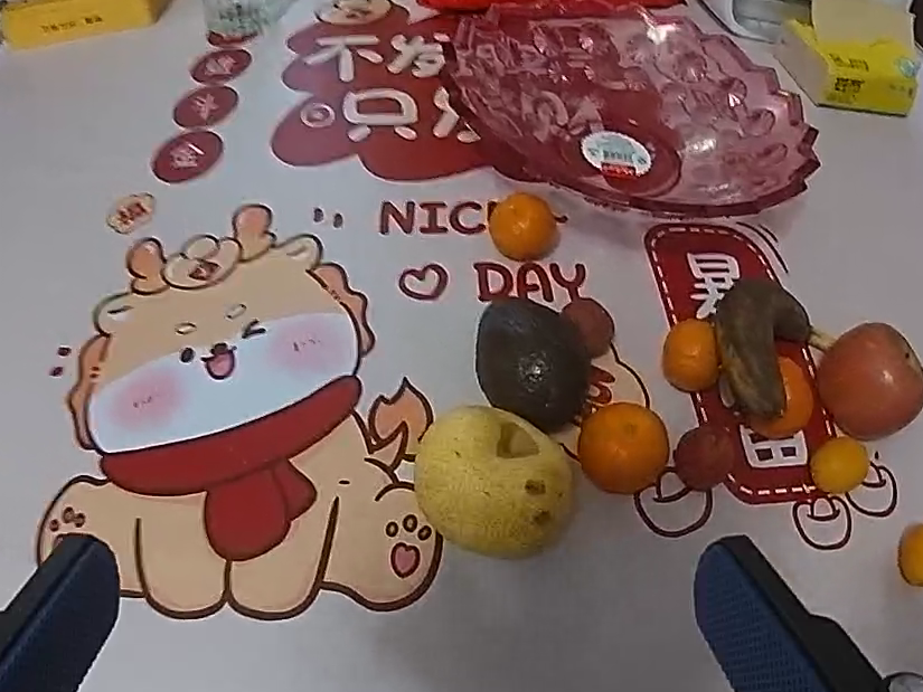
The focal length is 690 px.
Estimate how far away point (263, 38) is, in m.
0.602
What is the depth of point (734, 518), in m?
0.322
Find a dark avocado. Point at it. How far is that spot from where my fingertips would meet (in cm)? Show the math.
Where the fingertips would meet: pixel (397, 526), depth ≈ 13.1 cm
Dark avocado: pixel (529, 352), depth ≈ 32.3 cm
Ahead = object depth - fingertip depth = 32.3 - 13.1 = 19.2 cm
Right of the fingertips ≈ 6.2 cm
Down from the fingertips ≈ -3.2 cm
Total distance = sqrt(ahead^2 + right^2 + down^2) = sqrt(19.2^2 + 6.2^2 + (-3.2)^2) = 20.4 cm
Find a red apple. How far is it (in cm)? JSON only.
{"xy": [872, 378], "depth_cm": 31.6}
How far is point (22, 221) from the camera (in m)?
0.457
